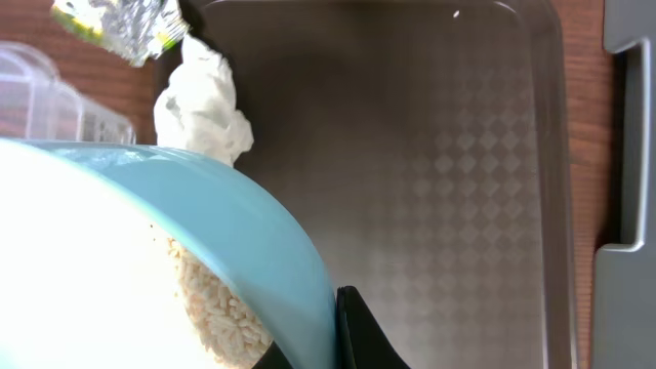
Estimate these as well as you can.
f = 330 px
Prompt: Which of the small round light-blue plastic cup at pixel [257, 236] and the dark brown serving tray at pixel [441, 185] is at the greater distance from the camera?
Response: The dark brown serving tray.

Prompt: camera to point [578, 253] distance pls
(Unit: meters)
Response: 0.253 meters.

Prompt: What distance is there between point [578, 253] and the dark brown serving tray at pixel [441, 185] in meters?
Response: 0.119 meters.

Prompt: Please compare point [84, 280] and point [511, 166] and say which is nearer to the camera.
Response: Point [84, 280].

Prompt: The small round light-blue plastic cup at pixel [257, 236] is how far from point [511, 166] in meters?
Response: 0.233 meters.

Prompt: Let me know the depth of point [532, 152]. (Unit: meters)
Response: 0.251 meters.

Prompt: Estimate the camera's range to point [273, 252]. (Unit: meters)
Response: 0.079 meters.

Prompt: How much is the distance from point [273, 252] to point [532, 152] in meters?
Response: 0.243 meters.

